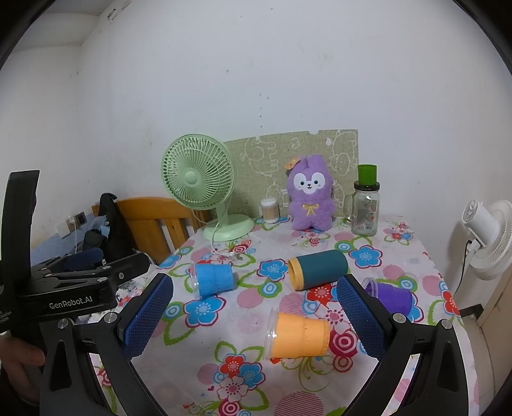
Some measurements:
Of the purple plush toy and the blue cup at <210, 279>, the narrower object in reality is the blue cup.
Measured against the blue cup at <210, 279>, the purple plush toy falls to the right in the image.
direction to move the orange cup at <292, 335> to reach the blue cup at <210, 279>, left or right: left
Horizontal move in the image needed to bring the orange cup at <292, 335> to the purple cup at <397, 299>: right.
For the purple plush toy versus the blue cup at <210, 279> in the camera frame, the vertical direction is up.
The vertical direction in the picture that takes the purple plush toy to the purple cup at <397, 299> is down.
